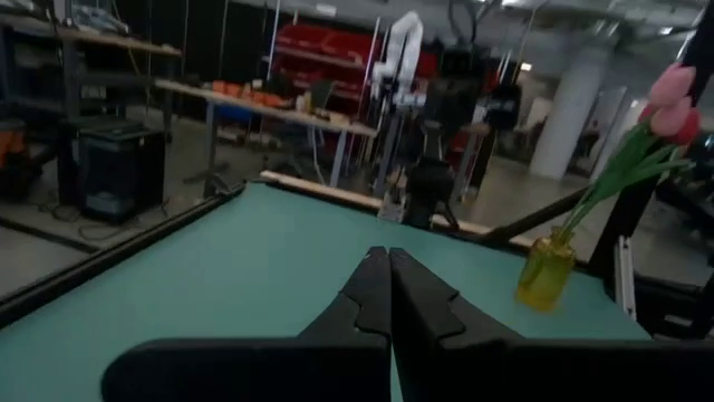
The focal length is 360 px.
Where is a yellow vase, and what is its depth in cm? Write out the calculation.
Location: (551, 257)
Edge pixels: (532, 306), (560, 236)
Span in pixels = sqrt((560 - 532)^2 + (306 - 236)^2) = 75 px
Actual span ≈ 11.7 cm
Depth = focal length * actual span / span in pixels = 360 * 11.7 / 75 = 56.2 cm
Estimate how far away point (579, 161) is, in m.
5.09
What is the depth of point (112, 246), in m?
0.45
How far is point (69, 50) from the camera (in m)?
2.92
